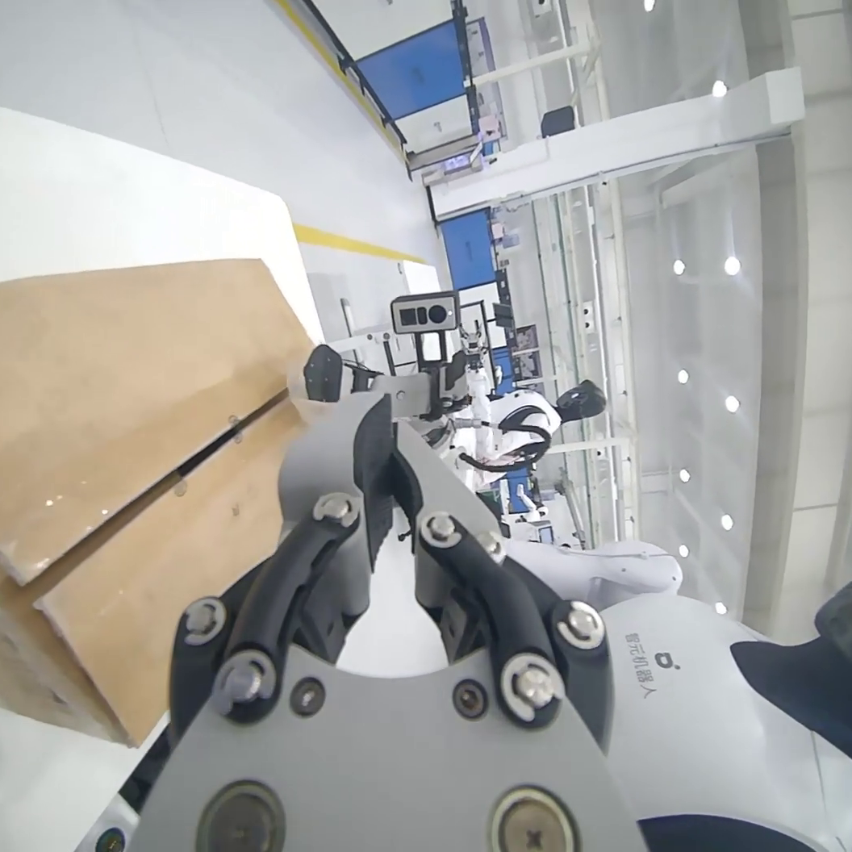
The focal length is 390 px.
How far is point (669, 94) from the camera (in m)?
3.991
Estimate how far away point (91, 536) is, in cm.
19.1
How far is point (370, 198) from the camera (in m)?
3.565
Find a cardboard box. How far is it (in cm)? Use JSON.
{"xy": [60, 483], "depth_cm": 17.1}
